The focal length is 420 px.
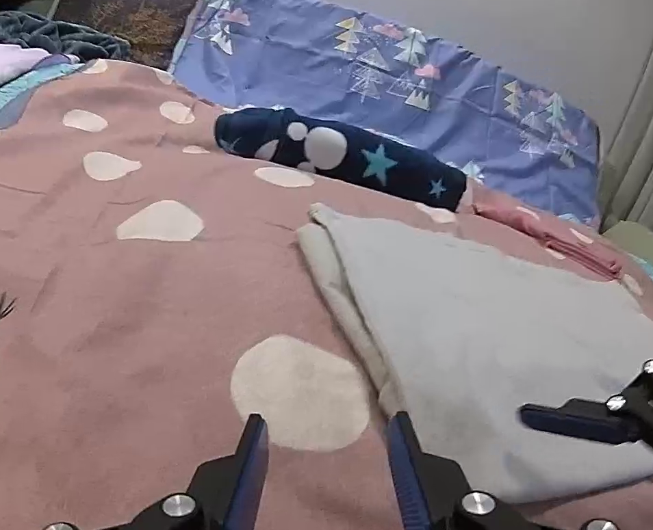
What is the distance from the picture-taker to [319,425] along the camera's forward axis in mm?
171

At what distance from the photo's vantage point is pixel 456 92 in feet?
3.88

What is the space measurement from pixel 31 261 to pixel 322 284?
187 mm

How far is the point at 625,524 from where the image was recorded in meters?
0.16

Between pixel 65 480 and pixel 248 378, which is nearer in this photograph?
pixel 65 480

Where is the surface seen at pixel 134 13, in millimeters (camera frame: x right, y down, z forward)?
(-546, -746, 962)

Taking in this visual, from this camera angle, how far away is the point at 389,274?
295 millimetres

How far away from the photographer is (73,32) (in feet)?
2.73

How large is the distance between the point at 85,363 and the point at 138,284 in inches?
2.73

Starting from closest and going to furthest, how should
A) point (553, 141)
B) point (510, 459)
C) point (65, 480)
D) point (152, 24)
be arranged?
point (65, 480) → point (510, 459) → point (152, 24) → point (553, 141)

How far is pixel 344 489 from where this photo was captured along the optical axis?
14.6cm

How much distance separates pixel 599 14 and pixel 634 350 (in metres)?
1.68

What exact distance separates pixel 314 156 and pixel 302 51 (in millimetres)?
691

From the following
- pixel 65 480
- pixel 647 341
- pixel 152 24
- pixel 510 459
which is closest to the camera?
pixel 65 480

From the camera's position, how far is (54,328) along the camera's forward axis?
0.570ft

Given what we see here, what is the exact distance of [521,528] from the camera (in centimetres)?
6.1

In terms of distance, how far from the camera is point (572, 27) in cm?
127.8

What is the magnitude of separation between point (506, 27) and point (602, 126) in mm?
645

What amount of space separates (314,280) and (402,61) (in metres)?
1.09

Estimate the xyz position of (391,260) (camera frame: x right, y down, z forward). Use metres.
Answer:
(0.049, -0.004, 0.316)

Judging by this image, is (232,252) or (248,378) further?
(232,252)

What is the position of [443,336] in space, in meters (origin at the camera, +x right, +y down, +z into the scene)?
(0.071, 0.042, 0.247)

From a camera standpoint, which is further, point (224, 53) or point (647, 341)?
point (224, 53)
